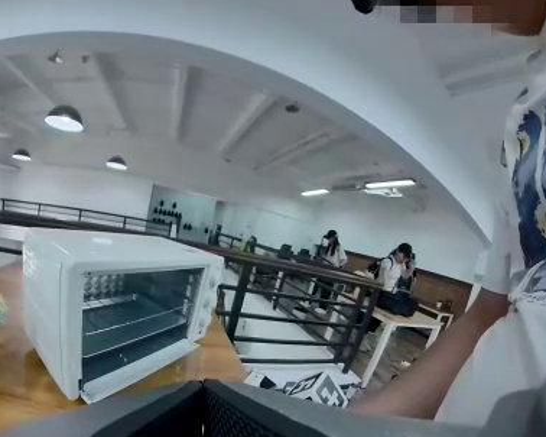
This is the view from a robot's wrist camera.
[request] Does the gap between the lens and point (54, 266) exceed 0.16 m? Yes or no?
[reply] yes
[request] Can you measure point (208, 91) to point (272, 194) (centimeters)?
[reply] 355 cm
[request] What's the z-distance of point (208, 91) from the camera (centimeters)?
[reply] 378 cm
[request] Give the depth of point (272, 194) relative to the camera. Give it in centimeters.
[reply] 674 cm
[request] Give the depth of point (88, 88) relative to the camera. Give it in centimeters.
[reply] 313 cm
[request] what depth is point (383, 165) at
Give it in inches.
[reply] 197 in
